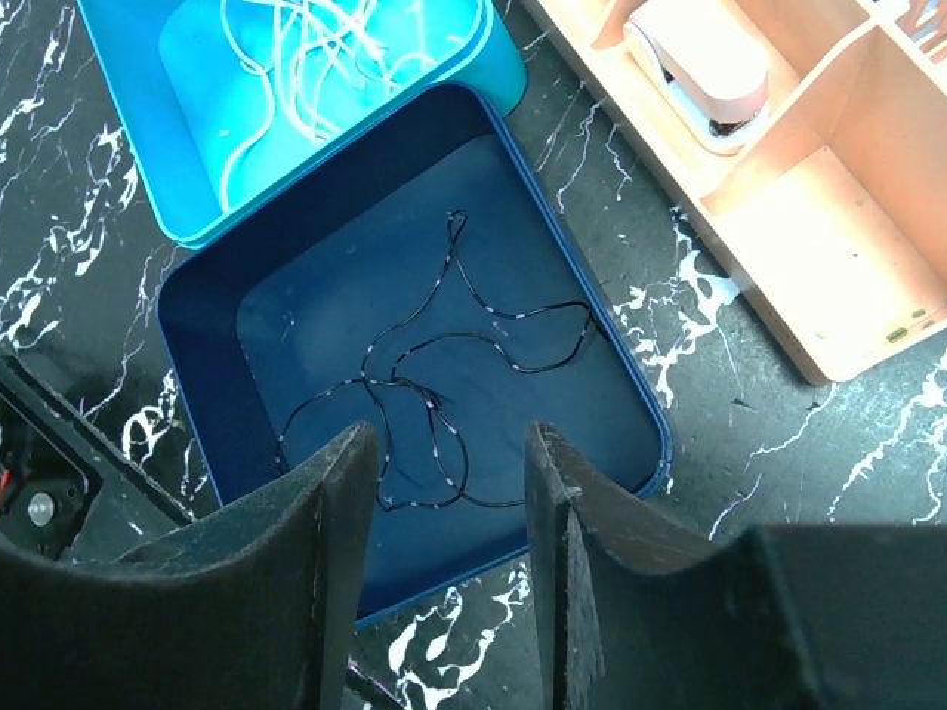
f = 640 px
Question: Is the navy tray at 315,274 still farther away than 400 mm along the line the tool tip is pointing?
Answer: no

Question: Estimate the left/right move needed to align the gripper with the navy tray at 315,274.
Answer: 0.076 m left

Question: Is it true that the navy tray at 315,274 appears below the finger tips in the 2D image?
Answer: no

